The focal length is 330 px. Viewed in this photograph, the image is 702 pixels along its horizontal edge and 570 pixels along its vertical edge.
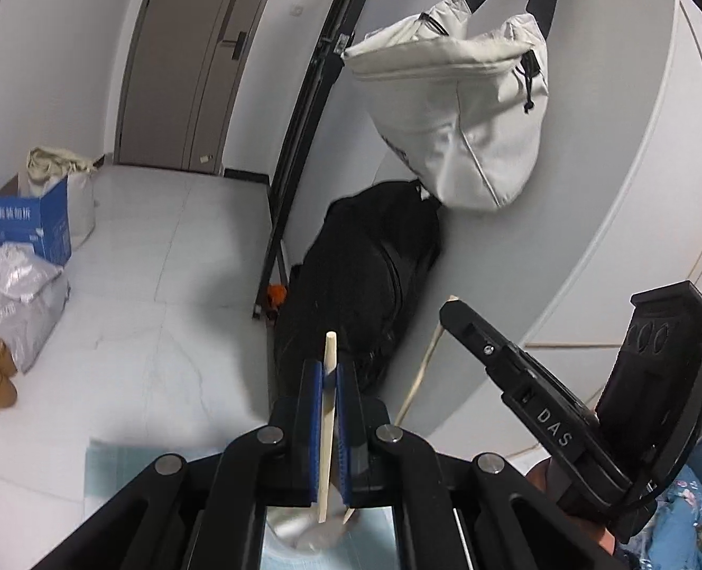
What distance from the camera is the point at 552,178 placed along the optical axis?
1.031 ft

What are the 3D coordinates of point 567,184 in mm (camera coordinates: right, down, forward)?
(246, -114, 295)

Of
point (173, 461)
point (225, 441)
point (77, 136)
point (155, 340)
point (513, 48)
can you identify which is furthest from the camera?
point (77, 136)

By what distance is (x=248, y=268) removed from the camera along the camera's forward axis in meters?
1.413

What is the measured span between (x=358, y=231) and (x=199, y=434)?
2.277ft

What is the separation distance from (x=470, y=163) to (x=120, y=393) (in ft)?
3.228

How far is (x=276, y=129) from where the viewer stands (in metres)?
2.083

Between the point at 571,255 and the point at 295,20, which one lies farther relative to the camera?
the point at 295,20

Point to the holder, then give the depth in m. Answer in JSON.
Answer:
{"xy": [308, 528], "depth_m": 0.250}

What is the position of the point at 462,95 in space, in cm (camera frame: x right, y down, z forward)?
(10.7, -17.6, 25.4)

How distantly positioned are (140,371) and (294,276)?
58.9 cm

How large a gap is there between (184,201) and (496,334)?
1952mm

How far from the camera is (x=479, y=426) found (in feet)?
1.585

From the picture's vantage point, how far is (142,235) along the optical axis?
1.313m

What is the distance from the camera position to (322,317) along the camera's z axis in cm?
52.6

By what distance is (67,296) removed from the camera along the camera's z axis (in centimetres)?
86.2

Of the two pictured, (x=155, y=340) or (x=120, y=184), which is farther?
(x=120, y=184)

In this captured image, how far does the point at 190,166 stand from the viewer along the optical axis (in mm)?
2061
